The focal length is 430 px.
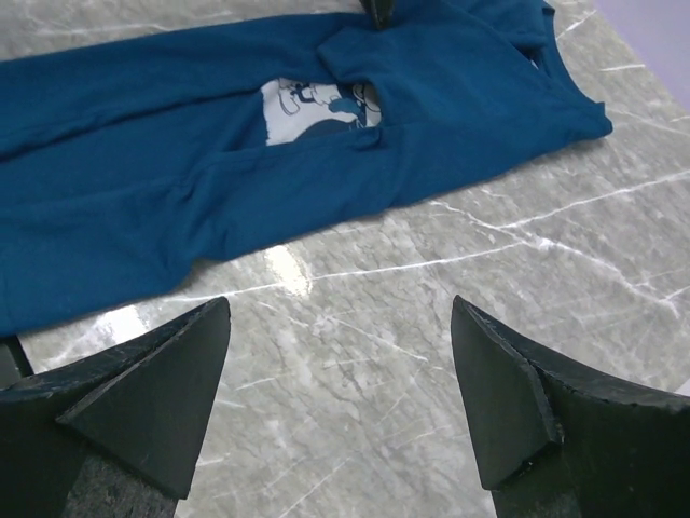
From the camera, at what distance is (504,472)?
3.74 inches

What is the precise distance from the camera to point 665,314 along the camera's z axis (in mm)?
411

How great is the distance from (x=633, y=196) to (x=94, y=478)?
519mm

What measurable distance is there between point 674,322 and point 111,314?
51.4 centimetres

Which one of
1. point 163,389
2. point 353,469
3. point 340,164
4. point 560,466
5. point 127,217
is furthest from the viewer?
point 340,164

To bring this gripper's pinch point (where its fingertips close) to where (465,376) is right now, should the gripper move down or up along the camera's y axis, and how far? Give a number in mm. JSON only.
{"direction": "down", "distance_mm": 18}

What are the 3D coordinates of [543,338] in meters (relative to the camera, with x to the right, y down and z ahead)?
(0.174, 0.074, 0.385)

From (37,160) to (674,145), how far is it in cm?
65.1

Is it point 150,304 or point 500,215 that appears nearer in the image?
point 150,304

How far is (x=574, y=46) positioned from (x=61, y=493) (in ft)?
1.986

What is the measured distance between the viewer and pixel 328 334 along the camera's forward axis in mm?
357

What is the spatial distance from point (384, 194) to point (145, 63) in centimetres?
26.2

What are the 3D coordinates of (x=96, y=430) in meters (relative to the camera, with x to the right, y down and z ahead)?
(-0.045, 0.030, 0.073)

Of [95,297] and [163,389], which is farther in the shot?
[95,297]

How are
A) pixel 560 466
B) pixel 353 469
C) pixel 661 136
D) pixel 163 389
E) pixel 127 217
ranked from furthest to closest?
pixel 661 136 → pixel 127 217 → pixel 353 469 → pixel 163 389 → pixel 560 466

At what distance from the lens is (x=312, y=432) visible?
0.333 metres

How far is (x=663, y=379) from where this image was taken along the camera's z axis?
15.39 inches

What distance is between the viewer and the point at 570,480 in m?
0.068

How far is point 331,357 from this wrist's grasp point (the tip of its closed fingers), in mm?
213

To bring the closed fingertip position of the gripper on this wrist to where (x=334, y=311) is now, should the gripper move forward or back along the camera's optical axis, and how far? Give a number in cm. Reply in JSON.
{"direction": "forward", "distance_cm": 21.4}

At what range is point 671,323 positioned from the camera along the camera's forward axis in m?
0.409

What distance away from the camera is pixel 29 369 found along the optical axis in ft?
1.038

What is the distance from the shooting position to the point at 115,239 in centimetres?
34.8

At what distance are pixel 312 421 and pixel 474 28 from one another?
0.434 m

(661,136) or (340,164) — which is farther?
(661,136)

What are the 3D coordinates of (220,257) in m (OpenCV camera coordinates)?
(-0.113, 0.000, 0.361)

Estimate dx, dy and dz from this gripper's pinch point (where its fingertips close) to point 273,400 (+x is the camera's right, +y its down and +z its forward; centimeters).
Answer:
(-5.8, 9.6, 18.6)
